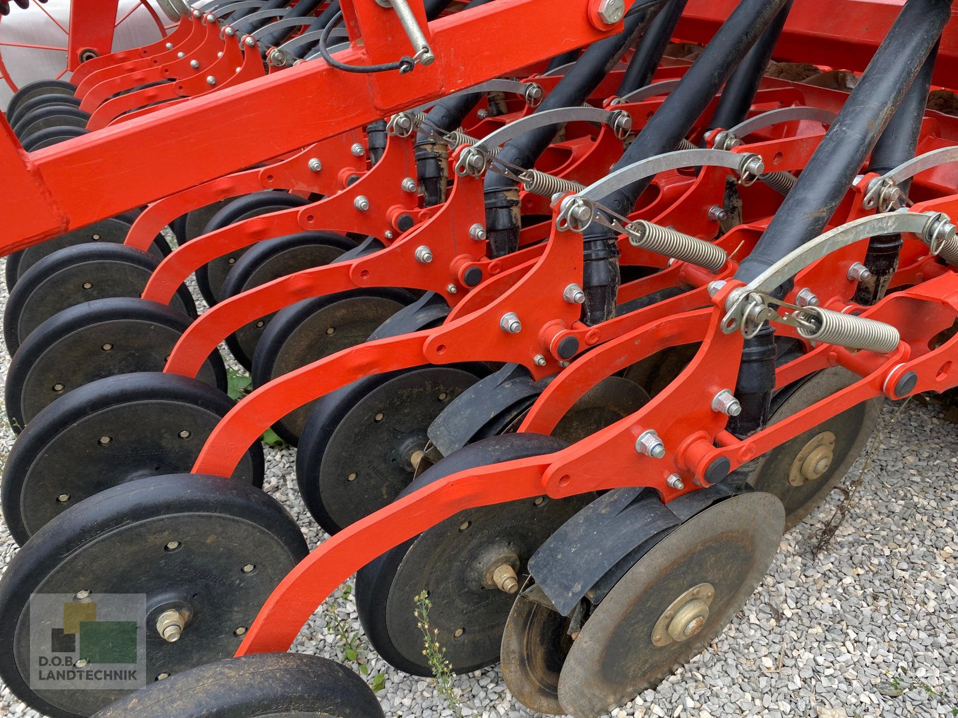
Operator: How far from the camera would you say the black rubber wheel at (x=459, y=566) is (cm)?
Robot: ~104.1 cm.
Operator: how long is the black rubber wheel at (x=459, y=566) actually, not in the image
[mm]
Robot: ~310 mm.
